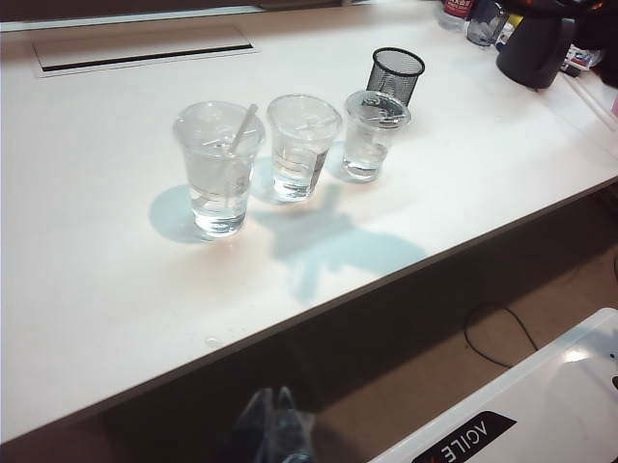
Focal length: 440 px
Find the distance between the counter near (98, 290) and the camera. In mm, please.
Maybe 487 millimeters.
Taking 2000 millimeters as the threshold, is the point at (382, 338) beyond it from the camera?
No.
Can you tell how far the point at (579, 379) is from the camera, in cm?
Its depth is about 52.1 centimeters.
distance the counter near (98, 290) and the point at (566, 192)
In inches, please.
My estimate is 29.4 inches.
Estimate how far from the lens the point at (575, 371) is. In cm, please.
Roughly 52.7 centimeters.
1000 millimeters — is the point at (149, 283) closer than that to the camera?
Yes.
